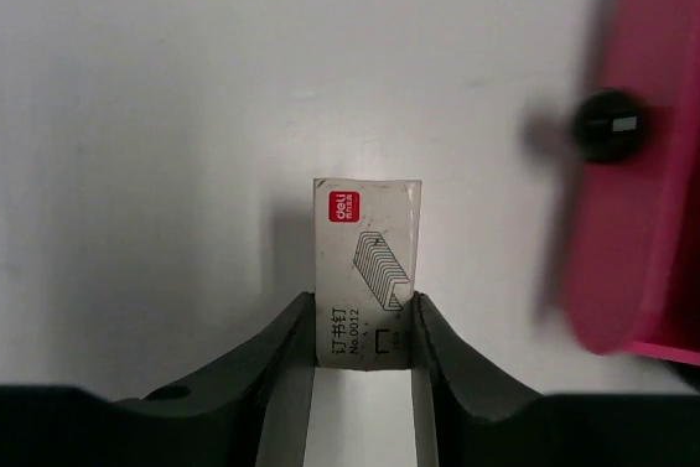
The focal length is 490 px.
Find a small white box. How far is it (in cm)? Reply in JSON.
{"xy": [364, 219], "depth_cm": 13.5}
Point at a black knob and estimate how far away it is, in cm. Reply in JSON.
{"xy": [610, 125], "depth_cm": 18.4}
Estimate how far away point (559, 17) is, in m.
0.227
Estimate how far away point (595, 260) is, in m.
0.198
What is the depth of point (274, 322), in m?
0.118
